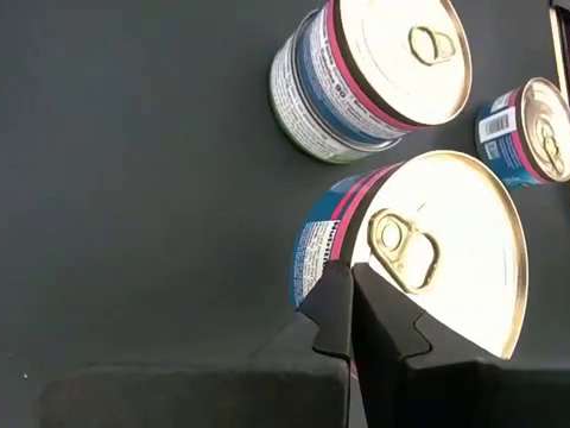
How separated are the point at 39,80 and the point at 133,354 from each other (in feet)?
0.41

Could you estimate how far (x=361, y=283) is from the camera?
0.289ft

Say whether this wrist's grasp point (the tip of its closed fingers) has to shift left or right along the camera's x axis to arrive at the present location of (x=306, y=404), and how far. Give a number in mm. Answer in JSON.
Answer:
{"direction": "left", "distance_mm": 17}

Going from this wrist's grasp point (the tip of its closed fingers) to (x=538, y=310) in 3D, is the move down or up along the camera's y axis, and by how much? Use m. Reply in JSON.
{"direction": "down", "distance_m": 0.064}

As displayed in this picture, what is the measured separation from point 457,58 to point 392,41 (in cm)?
4.7

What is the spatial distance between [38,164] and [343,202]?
130 millimetres

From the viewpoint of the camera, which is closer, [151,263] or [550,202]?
[151,263]

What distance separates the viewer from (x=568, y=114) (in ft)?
1.02

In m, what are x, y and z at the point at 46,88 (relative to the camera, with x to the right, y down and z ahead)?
(-0.102, -0.054, 0.173)

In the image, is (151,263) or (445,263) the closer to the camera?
(445,263)

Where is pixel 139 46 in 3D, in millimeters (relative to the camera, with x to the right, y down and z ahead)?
(-71, -82, 195)

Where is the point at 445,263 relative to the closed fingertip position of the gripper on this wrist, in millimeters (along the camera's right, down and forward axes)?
(38, -3, 23)

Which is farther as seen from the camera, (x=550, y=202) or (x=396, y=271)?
(x=550, y=202)

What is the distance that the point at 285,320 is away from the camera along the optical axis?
20.6cm

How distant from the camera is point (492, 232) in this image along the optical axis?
14.0cm

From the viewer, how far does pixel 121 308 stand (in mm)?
172

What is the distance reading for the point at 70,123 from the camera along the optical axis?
17.6cm

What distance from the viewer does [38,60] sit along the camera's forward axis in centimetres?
17.4

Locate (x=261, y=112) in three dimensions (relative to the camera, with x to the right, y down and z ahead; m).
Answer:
(-0.013, -0.058, 0.221)

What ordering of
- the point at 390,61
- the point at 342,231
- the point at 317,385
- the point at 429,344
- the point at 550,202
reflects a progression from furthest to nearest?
the point at 550,202 > the point at 390,61 > the point at 342,231 > the point at 429,344 > the point at 317,385

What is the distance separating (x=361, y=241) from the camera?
4.48 inches

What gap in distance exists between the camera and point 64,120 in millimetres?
174

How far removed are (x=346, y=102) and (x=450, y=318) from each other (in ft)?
0.34

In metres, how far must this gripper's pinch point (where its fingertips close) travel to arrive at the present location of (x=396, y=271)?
0.02

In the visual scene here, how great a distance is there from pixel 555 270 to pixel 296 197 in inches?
10.98

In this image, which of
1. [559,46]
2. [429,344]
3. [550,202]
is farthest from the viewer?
[559,46]

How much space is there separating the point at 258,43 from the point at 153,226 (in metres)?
0.12
